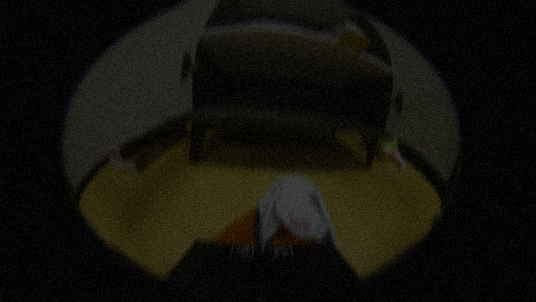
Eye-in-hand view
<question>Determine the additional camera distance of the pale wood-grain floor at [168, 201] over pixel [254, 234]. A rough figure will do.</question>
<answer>Just about 8 cm.</answer>
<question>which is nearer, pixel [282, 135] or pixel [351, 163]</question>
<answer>It looks like pixel [351, 163] is nearer.</answer>
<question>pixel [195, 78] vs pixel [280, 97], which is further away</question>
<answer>That's pixel [280, 97].</answer>
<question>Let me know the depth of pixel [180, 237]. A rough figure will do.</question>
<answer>12 cm, roughly.</answer>
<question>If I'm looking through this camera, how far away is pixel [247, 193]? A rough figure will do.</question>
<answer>It's about 21 cm away.</answer>
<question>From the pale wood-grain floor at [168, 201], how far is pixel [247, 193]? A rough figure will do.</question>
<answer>I get 14 cm.</answer>
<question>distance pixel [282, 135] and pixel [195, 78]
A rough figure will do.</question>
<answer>I get 34 cm.</answer>
